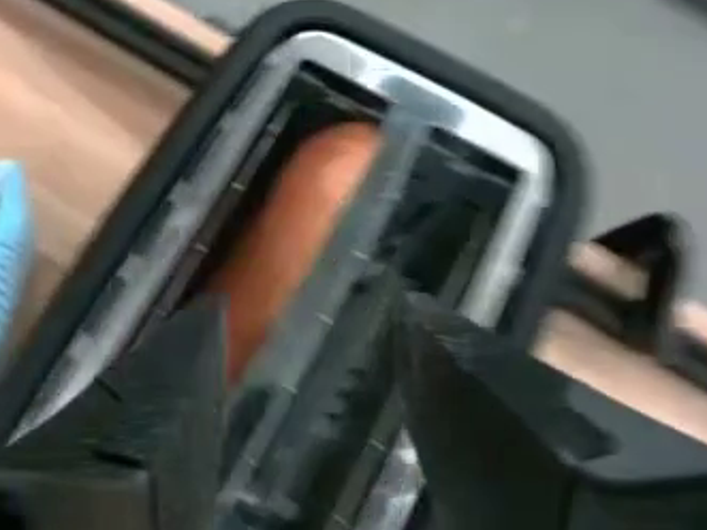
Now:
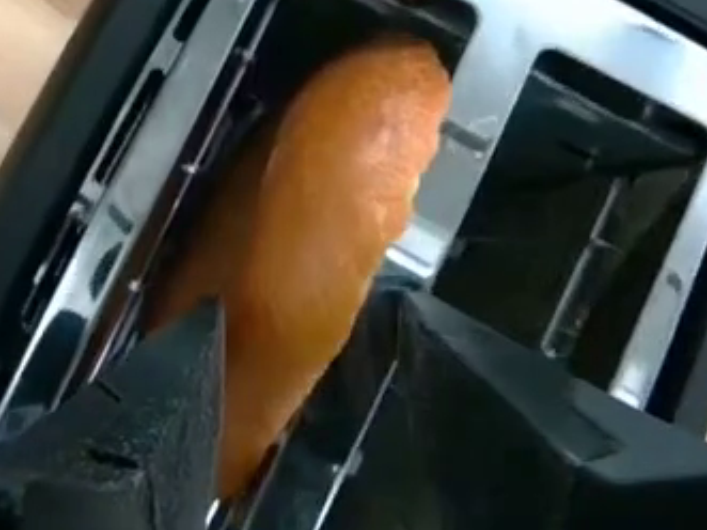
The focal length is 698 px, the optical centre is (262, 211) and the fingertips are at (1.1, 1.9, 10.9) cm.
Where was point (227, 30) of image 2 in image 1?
[261, 114]
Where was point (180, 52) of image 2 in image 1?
[238, 122]
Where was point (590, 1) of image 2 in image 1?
[458, 103]
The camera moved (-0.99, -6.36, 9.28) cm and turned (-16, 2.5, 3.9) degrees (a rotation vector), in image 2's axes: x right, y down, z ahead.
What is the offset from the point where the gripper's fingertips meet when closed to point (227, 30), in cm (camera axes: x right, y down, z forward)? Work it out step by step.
Same point in image 1: (261, 114)
Lens distortion: small
Without the rotation = (261, 114) rotated by (16, -2.5, -3.9) degrees = (215, -97)
Parallax in y = -97 − 30 = -127 px
Pixels from centre = -97 − 211 = -308 px
Depth = (focal length × move down − pixels from centre × move ahead) / parallax = (698 × (-6.36) − (-308) × 9.28) / (-127) = (-4439.28 − (-2858.24)) / (-127) = -1581.04 / (-127) = 12.4 cm
Right of the camera = (x − centre x) × depth / focal length = (227 − 262) × 12.4 / 698 = -0.6 cm
Down from the camera = (y − centre y) × depth / focal length = (30 − 211) × 12.4 / 698 = -3.2 cm
From the fingertips = (right, down, depth) − fingertips = (-0.6, -3.2, 12.4) − (1.1, 1.9, 10.9) = (-1.7, -5.1, 1.5) cm
Would the fingertips close on that exact spot? no
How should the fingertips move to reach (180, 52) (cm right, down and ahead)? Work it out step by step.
Same point in image 1: (238, 122)
Lens distortion: small
Without the rotation = (238, 122) rotated by (16, -2.5, -3.9) degrees = (191, -86)
Parallax in y = -86 − 52 = -138 px
Pixels from centre = -86 − 211 = -297 px
Depth = (focal length × move down − pixels from centre × move ahead) / parallax = (698 × (-6.36) − (-297) × 9.28) / (-138) = (-4439.28 − (-2756.16)) / (-138) = -1683.12 / (-138) = 12.2 cm
Right of the camera = (x − centre x) × depth / focal length = (180 − 262) × 12.2 / 698 = -1.4 cm
Down from the camera = (y − centre y) × depth / focal length = (52 − 211) × 12.2 / 698 = -2.8 cm
From the fingertips = (right, down, depth) − fingertips = (-1.4, -2.8, 12.2) − (1.1, 1.9, 10.9) = (-2.5, -4.7, 1.3) cm
Would the fingertips close on that exact spot? no
